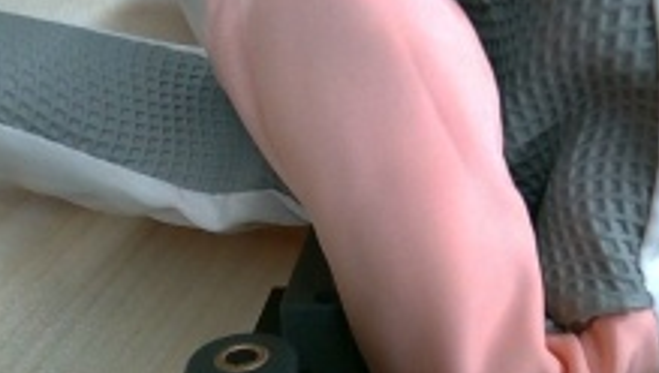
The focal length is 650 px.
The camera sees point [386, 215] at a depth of 2.6 inches.
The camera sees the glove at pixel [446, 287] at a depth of 2.6 inches.
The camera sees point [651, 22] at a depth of 2.4 inches.
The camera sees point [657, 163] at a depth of 2.5 inches.
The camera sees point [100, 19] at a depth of 5.5 inches.
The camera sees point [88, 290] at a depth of 4.7 inches.
